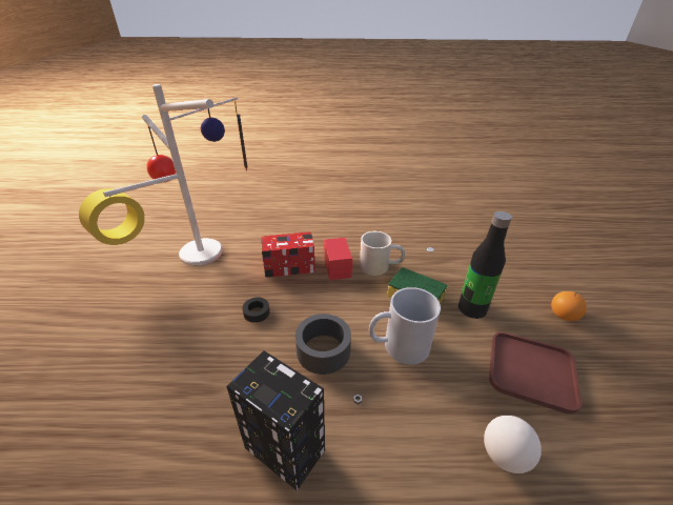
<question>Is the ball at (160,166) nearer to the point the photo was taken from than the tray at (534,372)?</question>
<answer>no</answer>
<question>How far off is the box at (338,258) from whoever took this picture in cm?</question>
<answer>82.2</answer>
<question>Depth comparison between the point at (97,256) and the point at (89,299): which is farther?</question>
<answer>point at (97,256)</answer>
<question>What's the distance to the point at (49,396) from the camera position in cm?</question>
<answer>61.0</answer>
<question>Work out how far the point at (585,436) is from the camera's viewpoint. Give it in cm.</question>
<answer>56.4</answer>
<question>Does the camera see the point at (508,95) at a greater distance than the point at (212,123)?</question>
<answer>yes</answer>
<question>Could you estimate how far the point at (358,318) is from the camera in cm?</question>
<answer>75.6</answer>
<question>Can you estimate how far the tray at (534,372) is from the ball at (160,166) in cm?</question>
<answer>87.3</answer>
